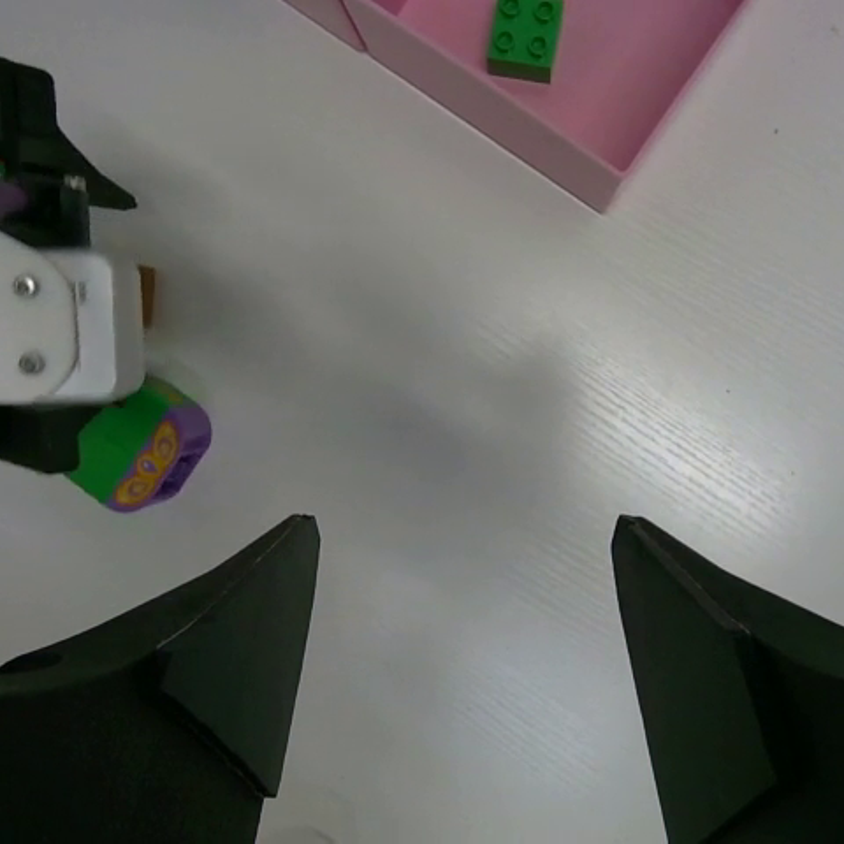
For the top green brick, what's the left/right correction for the gripper in inches? Answer in JSON. Use signs: + is right.
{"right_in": 1.2}
How far must the jaws travel forward to reach the level of the top green brick in inches? Answer in JSON.
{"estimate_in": 10.8}
The wider pink bin at pixel <595, 130>, relative to the gripper: left side or right side? Answer in JSON.
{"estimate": "right"}
With 7 inches more along my pointing direction, would I still be short of the wider pink bin at pixel <595, 130>? Answer in JSON.
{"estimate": true}
